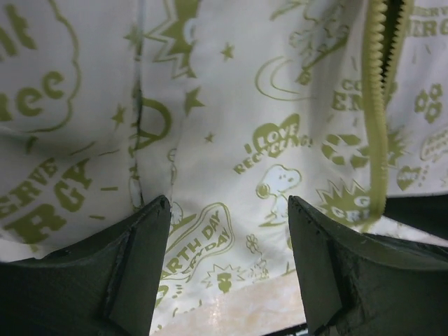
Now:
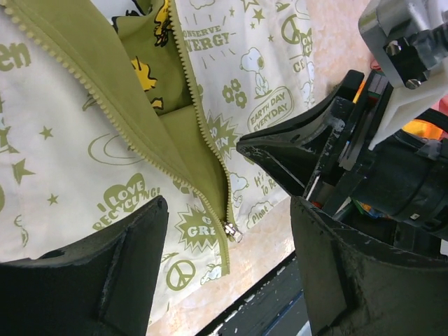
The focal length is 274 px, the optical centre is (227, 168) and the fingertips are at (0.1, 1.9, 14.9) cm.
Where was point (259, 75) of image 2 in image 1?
out of view
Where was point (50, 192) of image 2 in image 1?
[208, 130]
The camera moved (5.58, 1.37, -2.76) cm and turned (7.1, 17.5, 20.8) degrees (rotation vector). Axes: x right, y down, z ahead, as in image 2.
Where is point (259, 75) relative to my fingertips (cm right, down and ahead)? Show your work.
In image 1: out of view, so can't triangulate
Depth ≈ 29.9 cm
Right of the camera = (x - centre x) × depth / focal length = (259 - 227) × 29.9 / 274 = 3.5 cm
Down from the camera = (y - centre y) × depth / focal length = (75 - 168) × 29.9 / 274 = -10.1 cm
From the fingertips = (right, down, depth) - fingertips = (3.5, -10.1, 29.9) - (0.1, 1.9, 14.9) = (3.4, -12.0, 15.0) cm
If I closed now, would that point be between the fingertips? no
